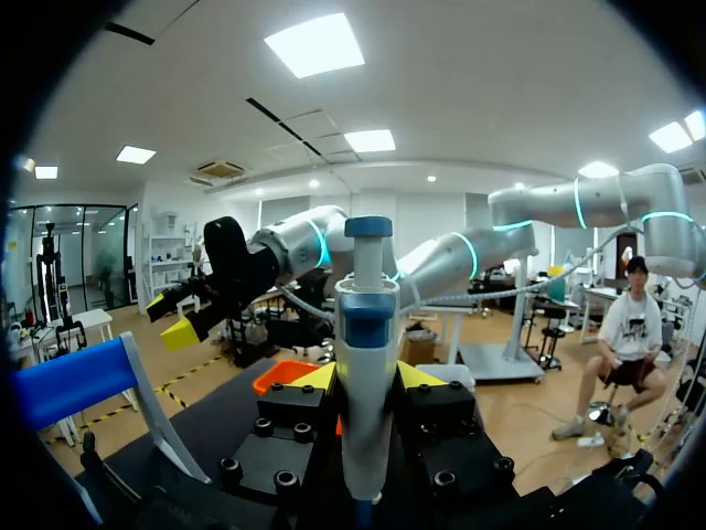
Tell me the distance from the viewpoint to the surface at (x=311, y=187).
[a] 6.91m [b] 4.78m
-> b
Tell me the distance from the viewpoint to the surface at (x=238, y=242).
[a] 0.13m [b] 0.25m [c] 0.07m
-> b
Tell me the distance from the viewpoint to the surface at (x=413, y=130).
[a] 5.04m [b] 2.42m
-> b
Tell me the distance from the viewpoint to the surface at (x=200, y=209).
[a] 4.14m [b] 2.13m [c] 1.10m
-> a
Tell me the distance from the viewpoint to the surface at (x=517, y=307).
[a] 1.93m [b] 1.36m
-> a
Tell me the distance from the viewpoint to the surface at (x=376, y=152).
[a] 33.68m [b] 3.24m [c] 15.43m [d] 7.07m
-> b
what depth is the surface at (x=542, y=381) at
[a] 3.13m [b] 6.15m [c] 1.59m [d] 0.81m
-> c
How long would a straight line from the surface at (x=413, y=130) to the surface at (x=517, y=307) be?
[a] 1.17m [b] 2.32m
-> b
